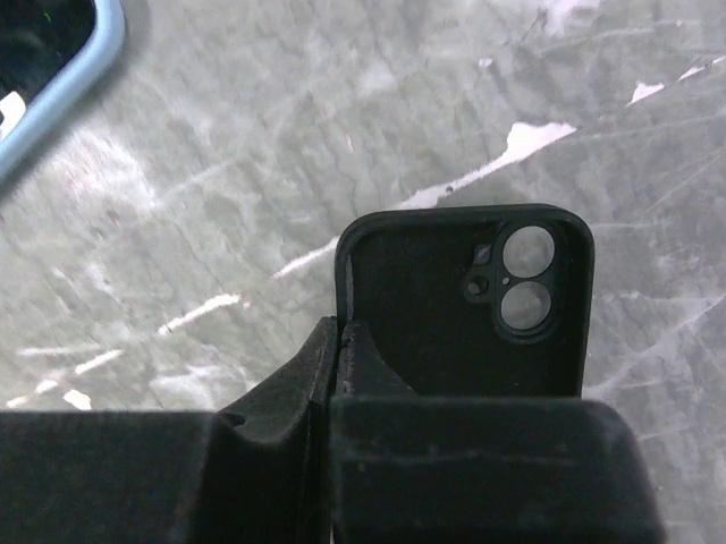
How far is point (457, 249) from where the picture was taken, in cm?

about 15.1 centimetres

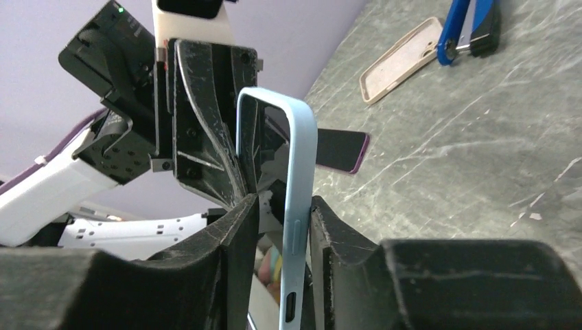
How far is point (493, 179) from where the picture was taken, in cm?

about 30.7 centimetres

